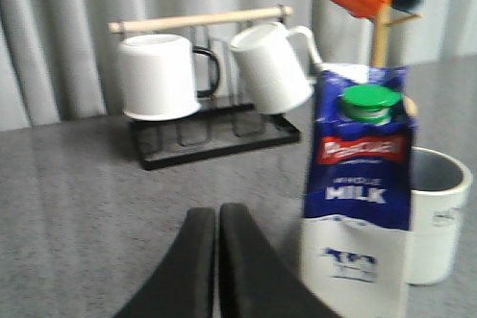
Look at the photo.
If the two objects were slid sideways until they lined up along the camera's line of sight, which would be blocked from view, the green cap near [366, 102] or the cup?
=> the cup
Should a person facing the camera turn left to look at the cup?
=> no
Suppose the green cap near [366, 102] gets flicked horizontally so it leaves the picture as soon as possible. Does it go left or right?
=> right
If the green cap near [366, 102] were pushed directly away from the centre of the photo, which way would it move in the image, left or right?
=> right
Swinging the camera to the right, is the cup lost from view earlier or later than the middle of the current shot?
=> earlier
